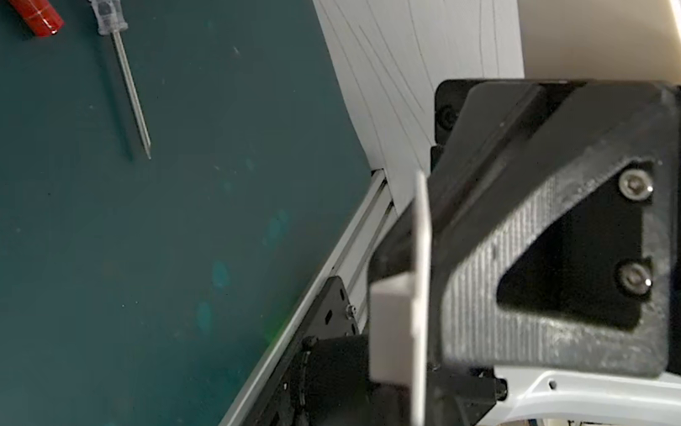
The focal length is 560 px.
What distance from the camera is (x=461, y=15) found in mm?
596

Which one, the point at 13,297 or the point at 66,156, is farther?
the point at 66,156

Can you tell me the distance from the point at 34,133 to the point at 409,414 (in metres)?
0.25

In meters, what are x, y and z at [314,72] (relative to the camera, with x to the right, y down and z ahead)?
(-0.025, -0.135, 0.566)

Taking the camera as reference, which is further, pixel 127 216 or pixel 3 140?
pixel 127 216

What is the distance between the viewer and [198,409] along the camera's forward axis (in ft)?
1.19

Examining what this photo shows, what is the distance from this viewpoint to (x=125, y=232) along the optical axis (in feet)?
1.07

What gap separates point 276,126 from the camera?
1.596ft

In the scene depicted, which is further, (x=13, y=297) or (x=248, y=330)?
(x=248, y=330)

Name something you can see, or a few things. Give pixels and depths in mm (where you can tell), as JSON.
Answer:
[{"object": "screwdriver", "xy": [102, 1], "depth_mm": 319}, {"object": "small white cover", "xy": [394, 323]}]

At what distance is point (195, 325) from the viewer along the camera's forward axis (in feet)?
1.21

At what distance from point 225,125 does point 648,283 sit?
34.4cm

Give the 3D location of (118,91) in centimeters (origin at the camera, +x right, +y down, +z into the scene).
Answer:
(-12.3, -6.7, 33.2)

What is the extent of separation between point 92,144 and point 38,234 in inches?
2.08

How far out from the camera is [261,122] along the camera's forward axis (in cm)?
46.2

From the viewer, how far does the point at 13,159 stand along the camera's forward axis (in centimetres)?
27.2

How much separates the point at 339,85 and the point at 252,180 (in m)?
0.27

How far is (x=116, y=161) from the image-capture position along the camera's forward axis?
0.33 metres
